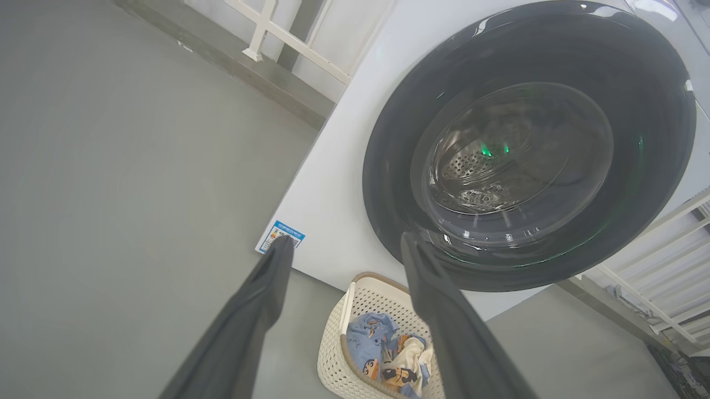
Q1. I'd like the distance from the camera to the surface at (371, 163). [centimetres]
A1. 41.4

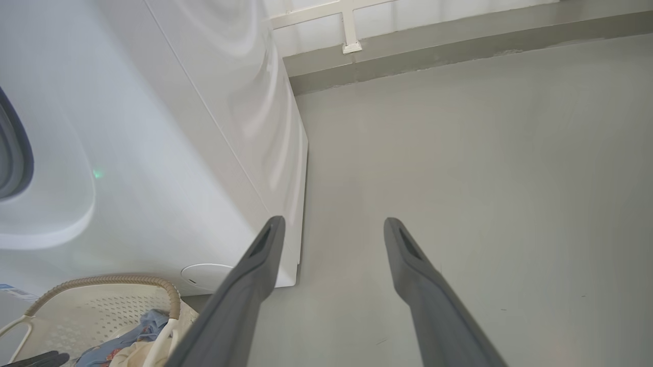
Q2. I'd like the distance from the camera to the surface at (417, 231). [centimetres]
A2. 44.6

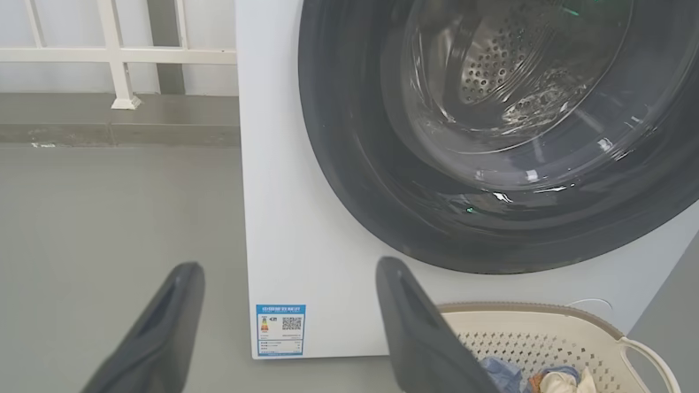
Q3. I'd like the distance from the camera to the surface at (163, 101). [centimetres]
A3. 121.3

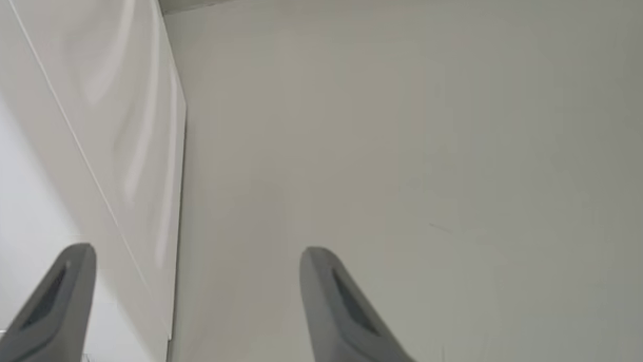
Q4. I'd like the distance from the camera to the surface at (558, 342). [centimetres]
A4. 47.4

